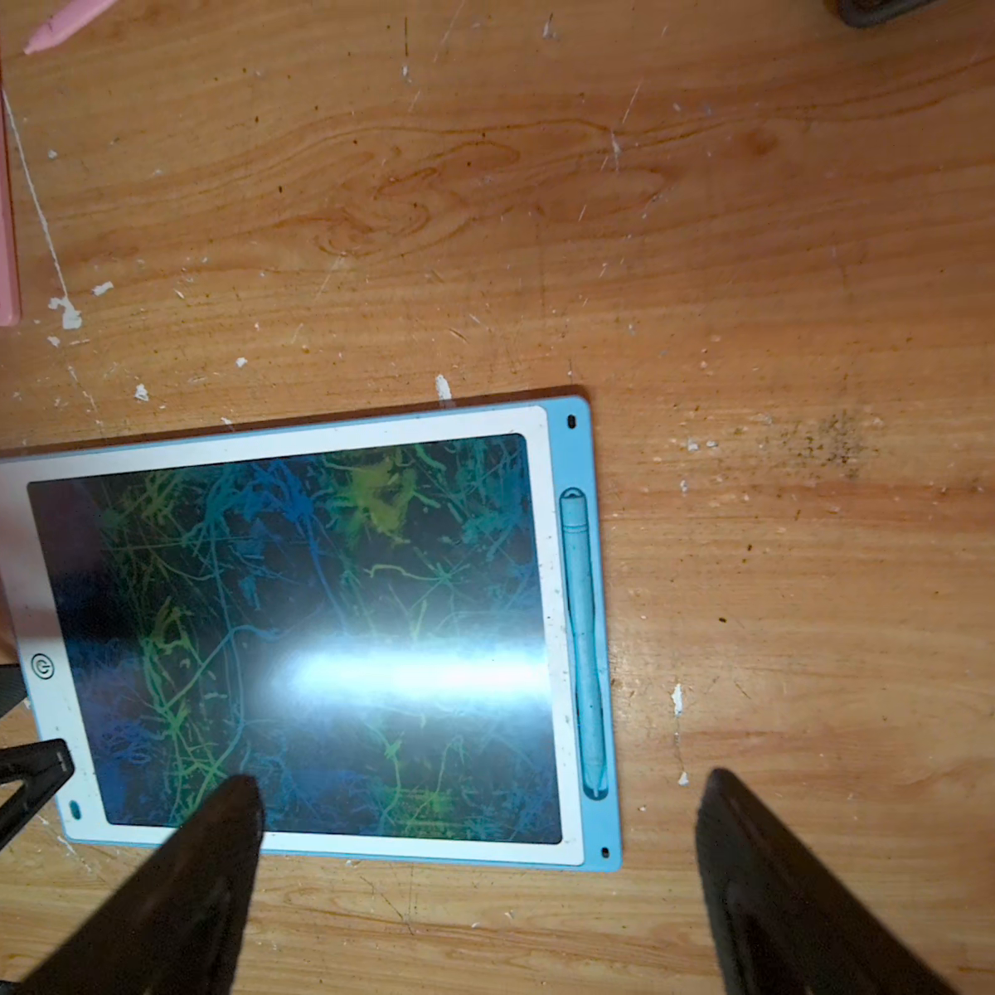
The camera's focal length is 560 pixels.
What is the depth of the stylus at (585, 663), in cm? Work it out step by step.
Physical size ≈ 12.4 cm
Endpoints: (572, 487), (596, 798)
Apparent size = √((596 - 572)² + (798 - 487)²) = 312 px
Depth = focal length · physical size / apparent size = 560 · 12.4 / 312 = 22.3 cm
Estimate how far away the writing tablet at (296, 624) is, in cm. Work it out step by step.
Physical size ≈ 18.8 cm
Endpoints: (282, 428), (314, 853)
Apparent size = √((314 - 282)² + (853 - 428)²) = 426 px
Depth = focal length · physical size / apparent size = 560 · 18.8 / 426 = 24.7 cm
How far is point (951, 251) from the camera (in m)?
0.179
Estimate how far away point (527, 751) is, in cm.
23.6
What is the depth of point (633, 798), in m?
0.234
